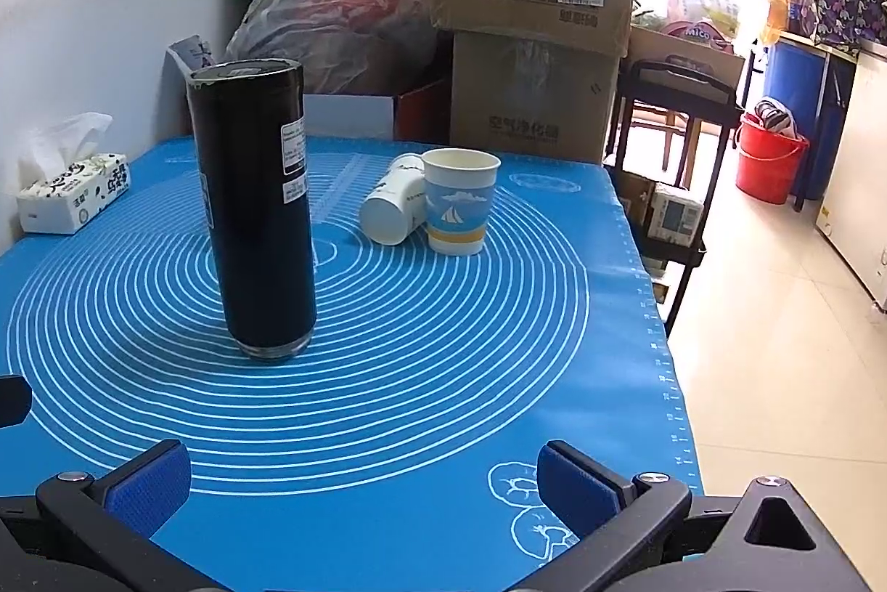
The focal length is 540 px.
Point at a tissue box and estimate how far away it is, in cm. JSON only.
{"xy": [57, 204], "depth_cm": 52.9}
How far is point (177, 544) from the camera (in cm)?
25.8
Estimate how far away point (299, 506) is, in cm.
28.1
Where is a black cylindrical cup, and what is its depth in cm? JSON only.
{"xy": [247, 106], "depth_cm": 27.5}
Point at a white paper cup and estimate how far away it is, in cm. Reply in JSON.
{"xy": [456, 175], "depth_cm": 45.1}
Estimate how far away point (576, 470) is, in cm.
11.0
